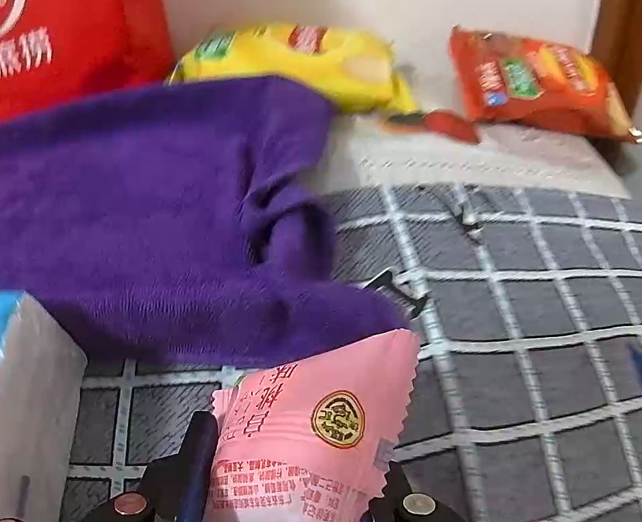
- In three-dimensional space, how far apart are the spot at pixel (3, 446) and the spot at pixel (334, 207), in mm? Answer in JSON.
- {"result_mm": 184}
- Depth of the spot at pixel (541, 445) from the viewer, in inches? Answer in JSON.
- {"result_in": 5.4}
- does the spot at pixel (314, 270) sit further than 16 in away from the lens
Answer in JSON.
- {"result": false}
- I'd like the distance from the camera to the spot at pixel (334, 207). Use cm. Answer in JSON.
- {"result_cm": 22.2}
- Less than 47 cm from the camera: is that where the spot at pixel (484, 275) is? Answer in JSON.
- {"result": true}
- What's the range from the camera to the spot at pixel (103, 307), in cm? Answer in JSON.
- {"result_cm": 13.4}
